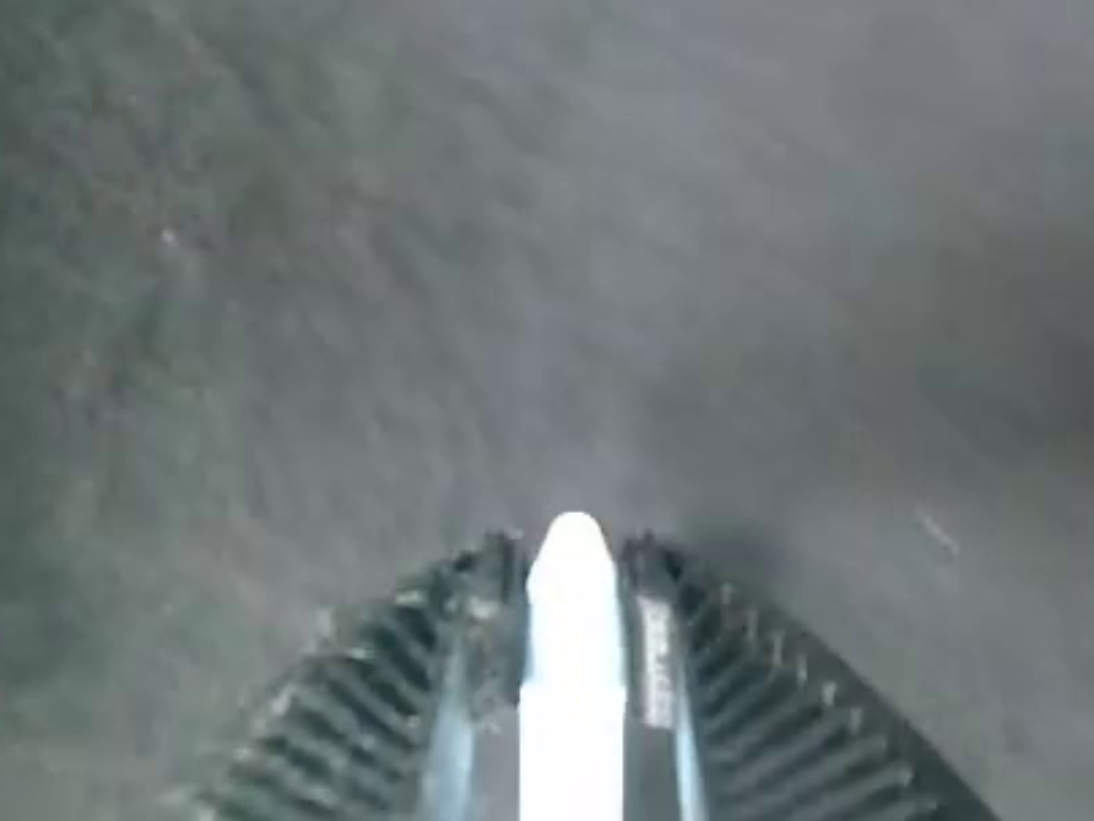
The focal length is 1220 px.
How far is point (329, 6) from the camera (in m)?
0.114
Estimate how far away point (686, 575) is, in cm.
12.0
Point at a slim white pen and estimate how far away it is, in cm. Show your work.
Location: (575, 673)
Edge pixels: (521, 798), (622, 795)
Span in the image = √((622 - 521)² + (798 - 795)²) = 101 px
Actual span ≈ 1.1 cm
Distance from the camera = focal length × actual span / span in the image = 1220 × 1.1 / 101 = 13.3 cm
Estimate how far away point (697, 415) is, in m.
0.134
